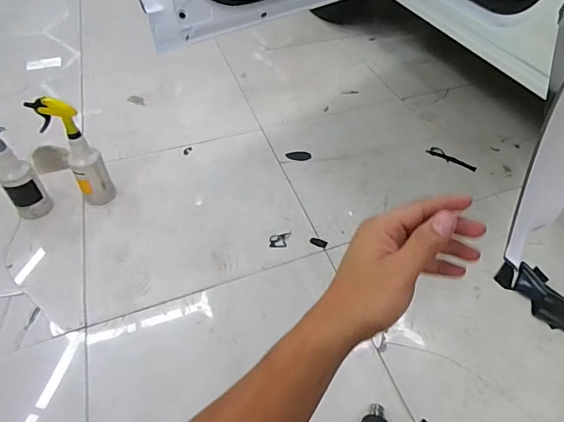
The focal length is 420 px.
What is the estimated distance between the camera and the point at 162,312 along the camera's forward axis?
110.4 cm

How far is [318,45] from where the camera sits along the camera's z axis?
2049 millimetres

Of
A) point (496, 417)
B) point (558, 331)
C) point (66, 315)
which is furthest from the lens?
point (66, 315)

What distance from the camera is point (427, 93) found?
1737mm

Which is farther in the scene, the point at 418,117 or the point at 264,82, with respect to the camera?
the point at 264,82

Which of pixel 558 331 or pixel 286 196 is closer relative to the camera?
pixel 558 331

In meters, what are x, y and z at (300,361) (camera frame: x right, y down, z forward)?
(0.015, 0.107, 0.318)

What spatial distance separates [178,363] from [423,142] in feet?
3.483

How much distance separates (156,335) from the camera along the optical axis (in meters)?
1.068

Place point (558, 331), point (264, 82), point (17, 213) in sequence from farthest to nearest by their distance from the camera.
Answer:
point (264, 82) > point (17, 213) > point (558, 331)

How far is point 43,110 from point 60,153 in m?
0.416

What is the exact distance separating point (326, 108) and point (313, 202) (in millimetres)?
538

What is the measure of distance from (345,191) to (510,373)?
675mm

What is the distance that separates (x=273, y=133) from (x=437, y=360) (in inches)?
37.39

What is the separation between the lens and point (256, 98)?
1714 mm

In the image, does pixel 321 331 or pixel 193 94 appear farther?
pixel 193 94

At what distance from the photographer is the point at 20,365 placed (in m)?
1.091

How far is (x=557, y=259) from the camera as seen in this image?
1123 mm

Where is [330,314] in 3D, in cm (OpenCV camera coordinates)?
(3.8, 7.5, 31.8)

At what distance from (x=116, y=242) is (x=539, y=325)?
1.150m

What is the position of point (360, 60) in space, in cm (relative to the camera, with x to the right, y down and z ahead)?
(37.6, -71.9, 191.5)

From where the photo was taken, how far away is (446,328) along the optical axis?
1.011 metres

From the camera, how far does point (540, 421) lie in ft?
2.869
